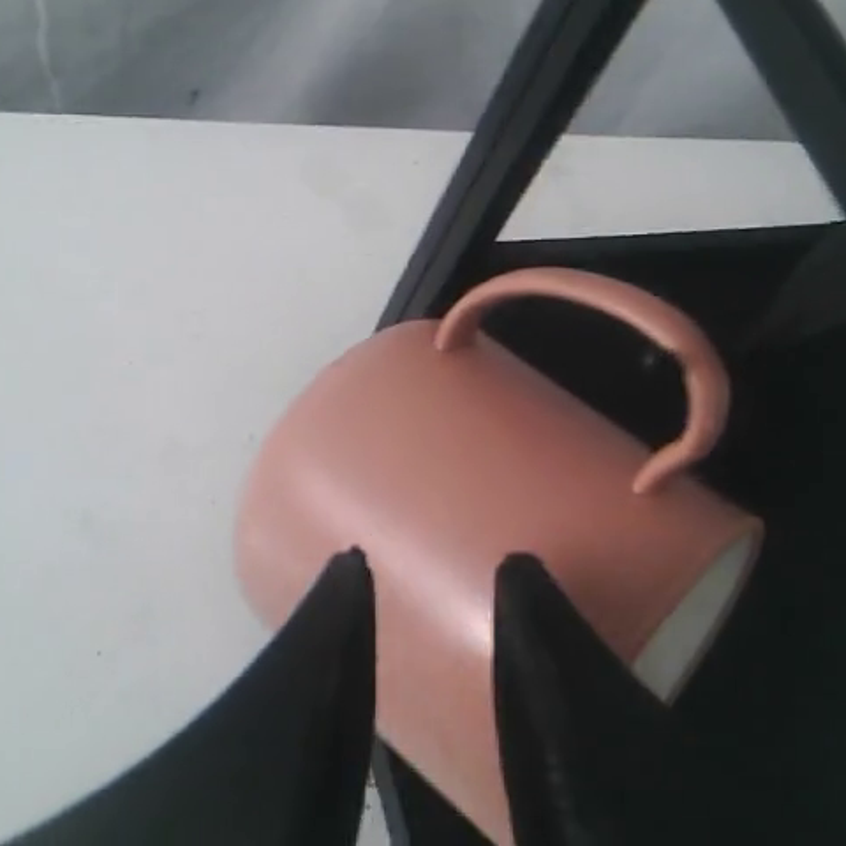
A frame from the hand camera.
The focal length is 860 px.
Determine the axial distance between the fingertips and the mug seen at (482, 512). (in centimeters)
3.9 centimeters.

